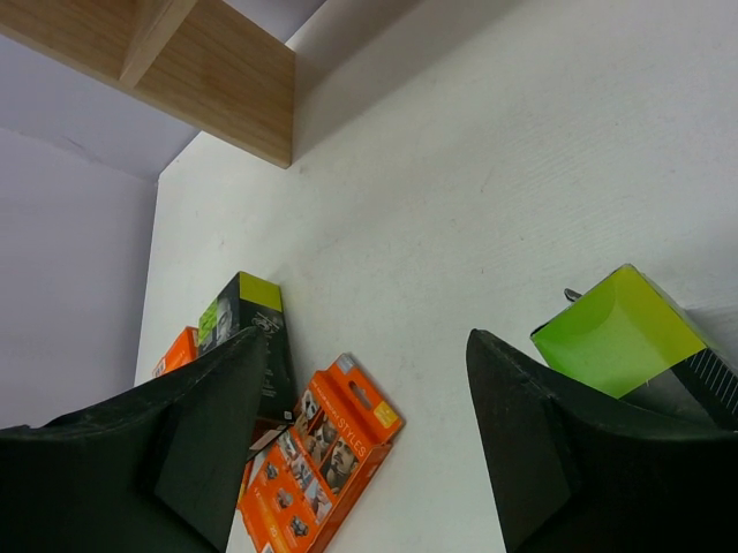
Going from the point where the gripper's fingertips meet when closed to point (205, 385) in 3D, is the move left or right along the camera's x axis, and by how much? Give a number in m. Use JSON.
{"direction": "left", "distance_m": 0.033}

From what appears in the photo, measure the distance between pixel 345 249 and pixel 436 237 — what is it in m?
0.116

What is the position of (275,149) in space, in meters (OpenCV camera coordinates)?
(-0.117, -0.160, 0.578)

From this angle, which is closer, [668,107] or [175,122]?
[668,107]

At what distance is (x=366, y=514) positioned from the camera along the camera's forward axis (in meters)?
0.372

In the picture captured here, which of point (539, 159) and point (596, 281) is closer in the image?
point (596, 281)

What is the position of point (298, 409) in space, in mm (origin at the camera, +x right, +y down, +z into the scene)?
(-65, 127, 427)

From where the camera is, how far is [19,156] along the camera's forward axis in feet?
2.676

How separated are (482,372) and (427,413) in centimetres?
23.8

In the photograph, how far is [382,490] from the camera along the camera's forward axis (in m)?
0.367

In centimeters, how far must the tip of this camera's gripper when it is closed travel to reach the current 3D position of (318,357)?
32.2

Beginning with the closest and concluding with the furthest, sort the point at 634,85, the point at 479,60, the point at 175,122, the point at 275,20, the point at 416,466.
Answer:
1. the point at 634,85
2. the point at 416,466
3. the point at 479,60
4. the point at 275,20
5. the point at 175,122

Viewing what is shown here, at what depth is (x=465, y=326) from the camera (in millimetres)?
349

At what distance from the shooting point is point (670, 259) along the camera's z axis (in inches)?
10.28

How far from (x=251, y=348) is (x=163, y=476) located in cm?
6.0

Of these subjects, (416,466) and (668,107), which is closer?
(668,107)

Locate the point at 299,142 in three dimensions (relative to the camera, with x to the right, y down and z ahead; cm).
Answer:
(-8.8, -17.3, 59.1)

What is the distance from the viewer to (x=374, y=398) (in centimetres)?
38.6

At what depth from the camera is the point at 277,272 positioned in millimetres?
553

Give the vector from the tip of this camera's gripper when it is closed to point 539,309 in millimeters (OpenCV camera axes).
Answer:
(121, 5, 162)

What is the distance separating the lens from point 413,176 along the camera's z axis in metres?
0.428

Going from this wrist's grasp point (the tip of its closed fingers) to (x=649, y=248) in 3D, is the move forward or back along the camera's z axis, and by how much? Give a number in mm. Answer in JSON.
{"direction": "forward", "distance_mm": 121}

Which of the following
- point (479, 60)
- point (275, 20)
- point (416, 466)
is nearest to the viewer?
point (416, 466)

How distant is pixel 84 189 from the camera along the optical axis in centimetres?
88.3

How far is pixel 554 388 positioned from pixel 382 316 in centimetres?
32.4

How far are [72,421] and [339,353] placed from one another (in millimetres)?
372

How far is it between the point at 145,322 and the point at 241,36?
52.2cm
